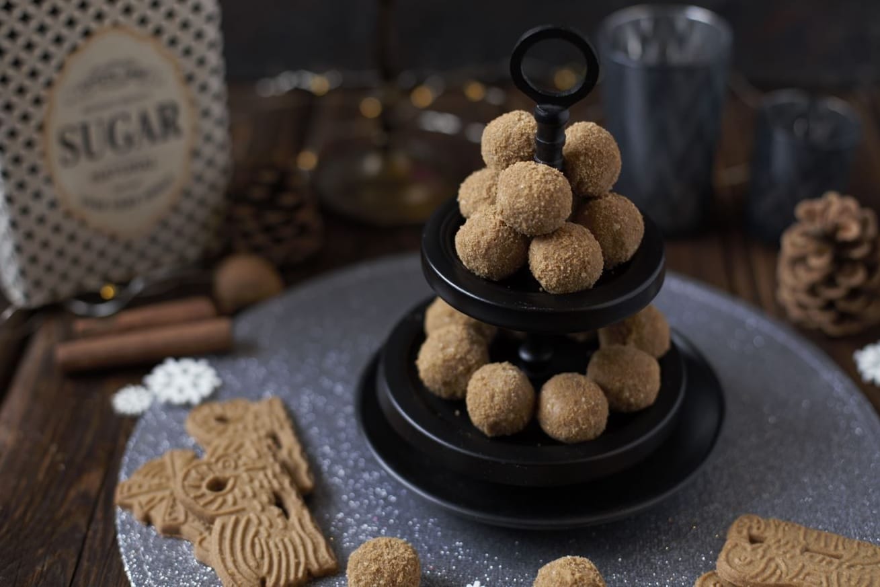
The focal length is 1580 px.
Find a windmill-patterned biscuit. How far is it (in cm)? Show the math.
Location: (254, 427)
Edges: (193, 407), (307, 461)
Span in the image = sqrt((307 - 193)**2 + (461 - 407)**2) = 126 px
Physical span ~ 5.5 cm
Depth = focal length * physical span / span in the image = 1580 * 5.5 / 126 = 69.0 cm
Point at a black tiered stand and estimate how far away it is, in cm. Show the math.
Location: (541, 354)
Edges: (534, 30), (541, 526)
Span in the image = sqrt((541 - 534)**2 + (526 - 30)**2) = 496 px
Physical span ~ 19.9 cm
Depth = focal length * physical span / span in the image = 1580 * 19.9 / 496 = 63.4 cm
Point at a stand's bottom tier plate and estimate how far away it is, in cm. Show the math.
Location: (557, 499)
Edges: (396, 478), (710, 452)
Span in the image = sqrt((710 - 396)**2 + (478 - 452)**2) = 315 px
Physical span ~ 12.8 cm
Depth = focal length * physical span / span in the image = 1580 * 12.8 / 315 = 64.2 cm
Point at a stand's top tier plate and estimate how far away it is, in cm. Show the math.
Location: (527, 290)
Edges: (423, 271), (654, 296)
Span in the image = sqrt((654 - 423)**2 + (296 - 271)**2) = 232 px
Physical span ~ 8.9 cm
Depth = focal length * physical span / span in the image = 1580 * 8.9 / 232 = 60.6 cm
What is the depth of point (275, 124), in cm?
96.7
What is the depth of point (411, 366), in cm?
66.7
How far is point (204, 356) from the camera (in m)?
0.744
